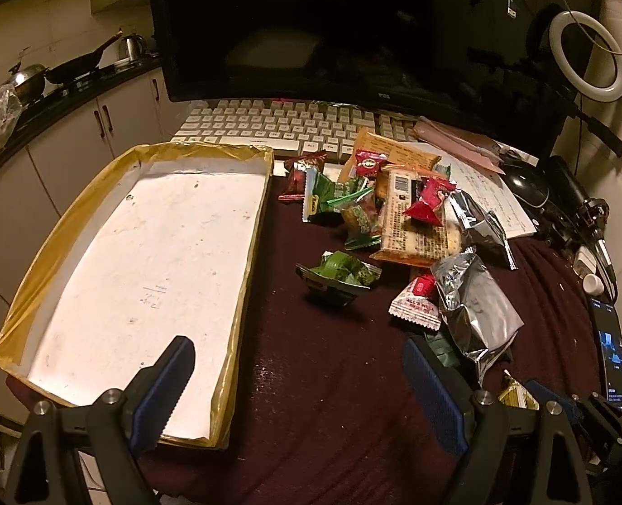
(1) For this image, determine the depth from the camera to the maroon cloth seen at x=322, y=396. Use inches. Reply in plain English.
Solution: From where the picture was taken, the maroon cloth seen at x=322, y=396 is about 6.1 inches away.
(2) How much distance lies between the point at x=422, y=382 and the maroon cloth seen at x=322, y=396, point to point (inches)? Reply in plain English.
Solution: From the point at x=422, y=382 to the maroon cloth seen at x=322, y=396 it is 3.3 inches.
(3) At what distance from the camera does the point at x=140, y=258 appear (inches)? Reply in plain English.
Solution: Along the camera's viewing axis, the point at x=140, y=258 is 8.4 inches out.
